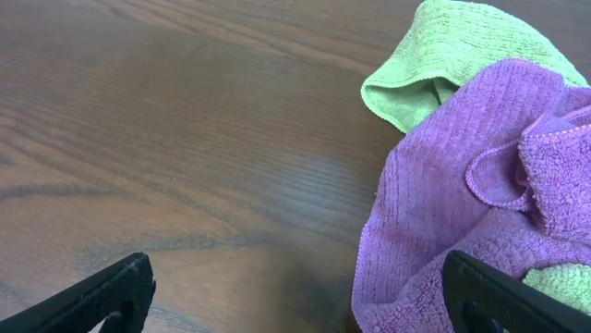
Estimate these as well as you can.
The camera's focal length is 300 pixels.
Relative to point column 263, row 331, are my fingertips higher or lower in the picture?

higher

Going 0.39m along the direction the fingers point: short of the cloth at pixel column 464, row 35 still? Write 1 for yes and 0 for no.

0

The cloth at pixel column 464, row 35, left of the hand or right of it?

right

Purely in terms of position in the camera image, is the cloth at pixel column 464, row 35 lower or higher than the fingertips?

higher

